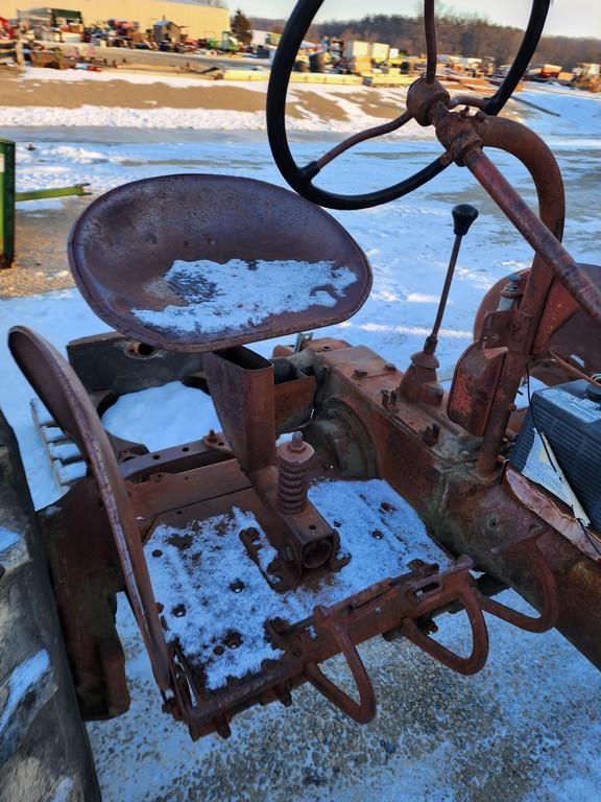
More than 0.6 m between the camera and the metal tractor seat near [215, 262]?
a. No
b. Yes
b
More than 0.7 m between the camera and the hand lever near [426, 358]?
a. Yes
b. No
a
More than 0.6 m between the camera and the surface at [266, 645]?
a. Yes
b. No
a
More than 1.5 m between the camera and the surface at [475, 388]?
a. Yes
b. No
b
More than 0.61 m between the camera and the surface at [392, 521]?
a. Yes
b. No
a
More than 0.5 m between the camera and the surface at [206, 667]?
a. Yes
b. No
a
